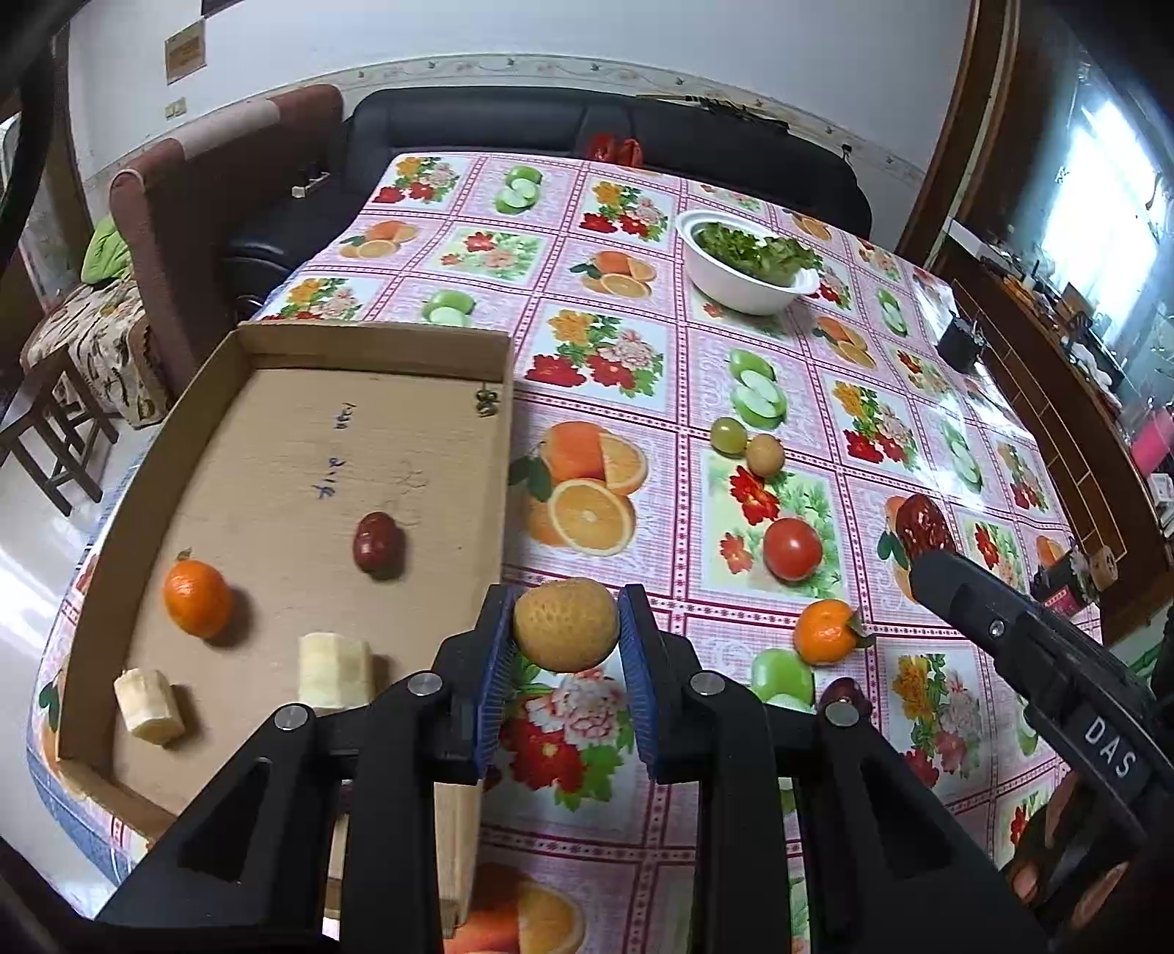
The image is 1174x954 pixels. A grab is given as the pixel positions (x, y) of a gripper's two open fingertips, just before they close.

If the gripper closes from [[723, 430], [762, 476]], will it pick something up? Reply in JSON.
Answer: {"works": false, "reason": "too_narrow"}

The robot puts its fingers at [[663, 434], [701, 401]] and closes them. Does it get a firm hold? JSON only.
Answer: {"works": false, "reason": "misses"}

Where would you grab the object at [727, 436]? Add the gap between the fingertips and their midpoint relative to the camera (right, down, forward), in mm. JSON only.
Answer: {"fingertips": [[734, 479], [749, 434]], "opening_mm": 45, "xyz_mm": [113, -16, 272]}

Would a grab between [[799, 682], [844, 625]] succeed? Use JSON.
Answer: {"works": true}

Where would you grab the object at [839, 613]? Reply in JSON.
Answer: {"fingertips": [[795, 594], [845, 681]]}

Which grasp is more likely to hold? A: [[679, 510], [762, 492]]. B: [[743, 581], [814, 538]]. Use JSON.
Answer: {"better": "B", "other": "misses"}

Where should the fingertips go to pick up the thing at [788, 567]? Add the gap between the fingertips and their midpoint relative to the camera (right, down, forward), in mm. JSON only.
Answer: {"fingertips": [[737, 580], [828, 553]], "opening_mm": 72, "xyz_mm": [123, 47, 226]}

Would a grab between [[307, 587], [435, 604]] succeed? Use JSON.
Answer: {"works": false, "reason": "misses"}

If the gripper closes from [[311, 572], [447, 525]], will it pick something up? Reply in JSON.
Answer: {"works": true}

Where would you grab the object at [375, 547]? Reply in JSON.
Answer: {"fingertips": [[339, 545], [419, 553]]}

